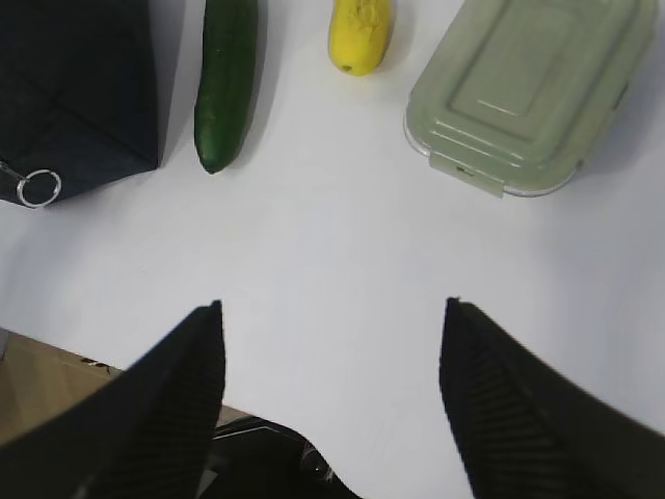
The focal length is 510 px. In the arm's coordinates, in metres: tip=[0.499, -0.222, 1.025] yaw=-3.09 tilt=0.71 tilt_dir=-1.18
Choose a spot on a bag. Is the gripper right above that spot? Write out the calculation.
Bag: pixel (77, 59)
Spot straight below the gripper: (416, 345)
Error right in the image ≈ -0.201 m
Error up in the image ≈ 0.184 m
Image right, in the arm's axes = (cos(yaw), sin(yaw)) = (cos(-3.09), sin(-3.09)) = (-0.999, -0.052)
Image up, in the arm's axes = (-sin(yaw), cos(yaw)) = (0.052, -0.999)
Move = error right × image right + error up × image up = -0.201 × (-0.999, -0.052) + 0.184 × (0.052, -0.999) = (0.210, -0.173) m
Target = tip + move = (0.499, -0.222) + (0.210, -0.173) = (0.709, -0.395) m
Length of the move = √(0.210² + (-0.173)²) = 0.272 m
Lined up (within 0.02 m)? 0.272 ≥ 0.02, so no
